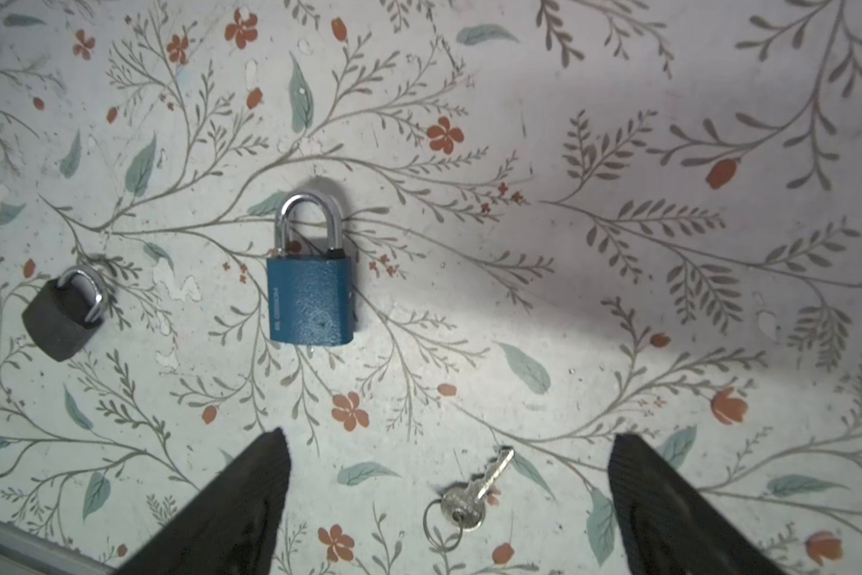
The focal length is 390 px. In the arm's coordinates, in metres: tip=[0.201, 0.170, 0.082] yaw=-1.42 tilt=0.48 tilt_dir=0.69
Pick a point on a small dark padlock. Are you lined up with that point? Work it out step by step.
Small dark padlock: at (63, 314)
Going straight down, the gripper lands at: (491, 352)
Error right in the picture ≈ -0.215 m
Error up in the picture ≈ 0.005 m
Picture right, in the arm's axes = (cos(yaw), sin(yaw)) = (cos(-1.42), sin(-1.42)) = (0.150, -0.989)
Picture up, in the arm's axes = (-sin(yaw), cos(yaw)) = (0.989, 0.150)
Move = error right × picture right + error up × picture up = -0.215 × (0.150, -0.989) + 0.005 × (0.989, 0.150) = (-0.027, 0.213) m
New position = tip + move = (0.201, 0.170) + (-0.027, 0.213) = (0.174, 0.383) m
Distance to move = √((-0.027)² + 0.213²) = 0.215 m
Lined up (within 0.02 m)? 0.215 ≥ 0.02, so no
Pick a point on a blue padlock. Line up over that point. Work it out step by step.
Blue padlock: at (308, 280)
Going straight down, the gripper lands at: (491, 352)
Error right in the picture ≈ -0.075 m
Error up in the picture ≈ 0.028 m
Picture right, in the arm's axes = (cos(yaw), sin(yaw)) = (cos(-1.42), sin(-1.42)) = (0.150, -0.989)
Picture up, in the arm's axes = (-sin(yaw), cos(yaw)) = (0.989, 0.150)
Move = error right × picture right + error up × picture up = -0.075 × (0.150, -0.989) + 0.028 × (0.989, 0.150) = (0.016, 0.078) m
New position = tip + move = (0.201, 0.170) + (0.016, 0.078) = (0.217, 0.248) m
Distance to move = √(0.016² + 0.078²) = 0.080 m
Lined up before the move (within 0.02 m)? 0.080 ≥ 0.02, so no
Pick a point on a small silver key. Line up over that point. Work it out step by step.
Small silver key: at (464, 502)
Going straight down, the gripper lands at: (491, 352)
Error right in the picture ≈ -0.012 m
Error up in the picture ≈ -0.064 m
Picture right, in the arm's axes = (cos(yaw), sin(yaw)) = (cos(-1.42), sin(-1.42)) = (0.150, -0.989)
Picture up, in the arm's axes = (-sin(yaw), cos(yaw)) = (0.989, 0.150)
Move = error right × picture right + error up × picture up = -0.012 × (0.150, -0.989) + (-0.064) × (0.989, 0.150) = (-0.065, 0.002) m
New position = tip + move = (0.201, 0.170) + (-0.065, 0.002) = (0.136, 0.172) m
Distance to move = √((-0.065)² + 0.002²) = 0.065 m
Lined up before the move (within 0.02 m)? 0.065 ≥ 0.02, so no
